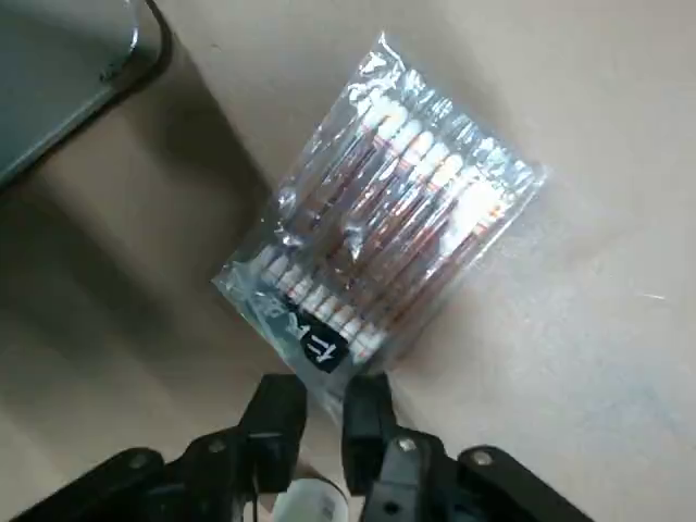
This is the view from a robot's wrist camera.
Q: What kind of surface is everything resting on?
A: A plain beige surface
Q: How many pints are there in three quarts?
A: There are six pints in three quarts.
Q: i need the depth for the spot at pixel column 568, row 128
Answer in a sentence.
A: The depth is 14.0 cm.
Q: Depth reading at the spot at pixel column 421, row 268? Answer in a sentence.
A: I'd say 15.6 cm.
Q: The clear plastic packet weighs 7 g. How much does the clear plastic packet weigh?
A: 7 g
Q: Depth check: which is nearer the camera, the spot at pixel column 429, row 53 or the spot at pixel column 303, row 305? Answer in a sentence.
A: The spot at pixel column 429, row 53 is in front.
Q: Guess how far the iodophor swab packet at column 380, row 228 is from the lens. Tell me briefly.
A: Maybe 15.4 cm.
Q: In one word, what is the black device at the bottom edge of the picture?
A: Gripper
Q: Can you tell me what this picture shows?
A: A black two-fingered gripper is positioned near a clear plastic packet of white-tipped, reddish-brown sticks lying on a pale surface.
